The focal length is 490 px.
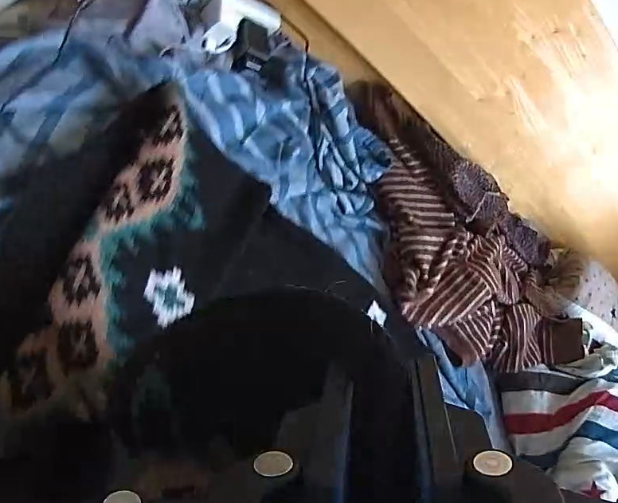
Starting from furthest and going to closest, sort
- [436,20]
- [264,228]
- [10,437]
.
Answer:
[436,20], [264,228], [10,437]

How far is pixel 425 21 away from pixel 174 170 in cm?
46.0

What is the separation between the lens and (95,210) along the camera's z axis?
0.339m

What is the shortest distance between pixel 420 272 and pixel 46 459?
1.708 feet

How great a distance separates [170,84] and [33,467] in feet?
1.056

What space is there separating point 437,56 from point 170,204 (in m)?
0.497

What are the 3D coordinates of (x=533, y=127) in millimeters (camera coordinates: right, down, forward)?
(378, -211, 755)

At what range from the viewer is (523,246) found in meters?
0.854

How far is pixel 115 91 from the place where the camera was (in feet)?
1.351

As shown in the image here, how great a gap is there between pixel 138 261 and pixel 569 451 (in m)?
0.693

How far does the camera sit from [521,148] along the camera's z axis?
31.00 inches

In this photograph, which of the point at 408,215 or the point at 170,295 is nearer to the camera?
the point at 170,295

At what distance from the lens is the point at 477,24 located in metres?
0.636

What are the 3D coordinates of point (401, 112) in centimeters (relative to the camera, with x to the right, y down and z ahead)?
(14.4, -22.0, 74.8)

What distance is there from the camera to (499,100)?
72.4 cm

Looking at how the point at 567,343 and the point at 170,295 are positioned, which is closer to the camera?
the point at 170,295

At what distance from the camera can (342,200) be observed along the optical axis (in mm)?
640

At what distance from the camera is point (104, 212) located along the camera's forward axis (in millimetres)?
339

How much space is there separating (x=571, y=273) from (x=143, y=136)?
0.823m

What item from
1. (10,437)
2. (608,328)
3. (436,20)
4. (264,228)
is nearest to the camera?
(10,437)

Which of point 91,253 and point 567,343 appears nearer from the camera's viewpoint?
point 91,253

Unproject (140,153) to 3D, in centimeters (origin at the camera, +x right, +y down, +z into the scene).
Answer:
(-13.7, -7.6, 37.3)

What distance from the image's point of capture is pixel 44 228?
12.00 inches
